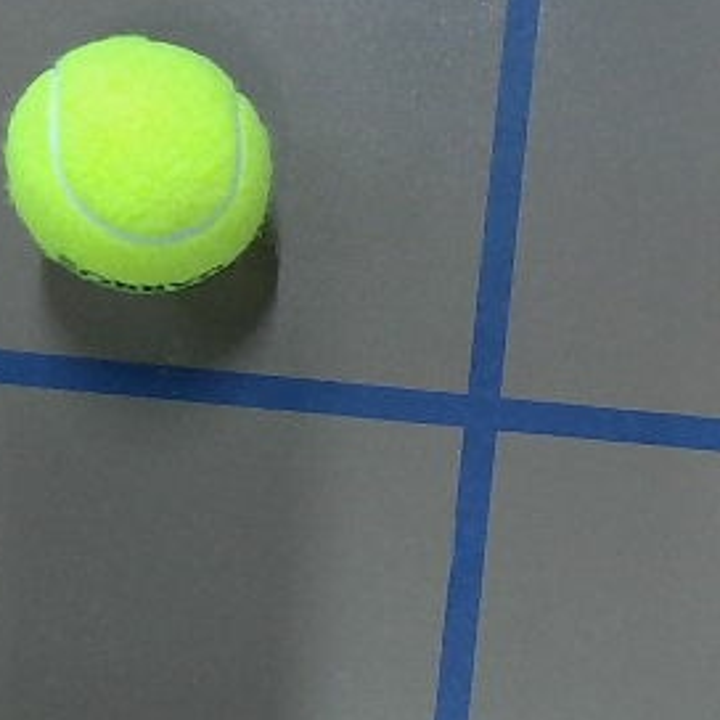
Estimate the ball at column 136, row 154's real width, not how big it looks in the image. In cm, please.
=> 6.6 cm
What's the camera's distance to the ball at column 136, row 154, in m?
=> 0.305 m
